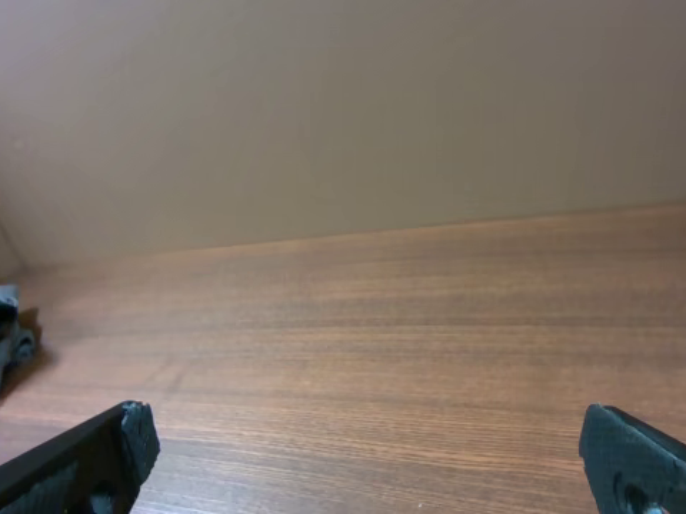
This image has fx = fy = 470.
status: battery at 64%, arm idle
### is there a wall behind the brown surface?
yes, there's a plain wall behind it.

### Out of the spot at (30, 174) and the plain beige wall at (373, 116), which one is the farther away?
The spot at (30, 174)

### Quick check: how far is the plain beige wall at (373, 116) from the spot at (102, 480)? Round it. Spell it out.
Twenty-two inches

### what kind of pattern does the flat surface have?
streaky wood grain

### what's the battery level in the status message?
64%

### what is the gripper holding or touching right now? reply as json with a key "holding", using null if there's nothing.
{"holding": null}

